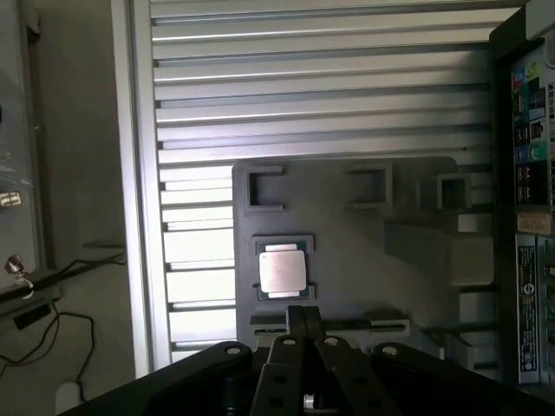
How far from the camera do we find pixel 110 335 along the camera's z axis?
1.134 m

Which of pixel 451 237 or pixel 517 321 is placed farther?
pixel 517 321

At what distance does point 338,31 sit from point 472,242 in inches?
9.40

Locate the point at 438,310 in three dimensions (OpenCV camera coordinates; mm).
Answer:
(154, 94, 322)

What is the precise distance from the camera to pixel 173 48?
32.0 cm

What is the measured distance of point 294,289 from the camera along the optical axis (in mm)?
304

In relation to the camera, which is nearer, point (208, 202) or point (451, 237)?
point (451, 237)

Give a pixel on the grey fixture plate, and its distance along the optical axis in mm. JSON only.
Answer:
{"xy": [407, 260], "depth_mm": 260}

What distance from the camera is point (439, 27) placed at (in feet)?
1.051

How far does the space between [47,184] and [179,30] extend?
3.438 feet

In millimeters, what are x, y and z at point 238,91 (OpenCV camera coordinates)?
(-37, -114, 322)

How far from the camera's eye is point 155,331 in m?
0.325

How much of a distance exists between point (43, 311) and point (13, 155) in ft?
1.707

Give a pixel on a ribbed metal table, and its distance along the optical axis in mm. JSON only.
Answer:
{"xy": [312, 95], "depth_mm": 323}

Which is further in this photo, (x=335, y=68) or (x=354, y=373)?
(x=335, y=68)

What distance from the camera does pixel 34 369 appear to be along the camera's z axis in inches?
45.21

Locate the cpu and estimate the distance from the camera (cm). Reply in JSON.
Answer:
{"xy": [283, 271], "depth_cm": 30.3}

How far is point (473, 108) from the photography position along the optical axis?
0.323 m

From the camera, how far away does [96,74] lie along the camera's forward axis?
111.7cm

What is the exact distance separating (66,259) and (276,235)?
108.3 cm
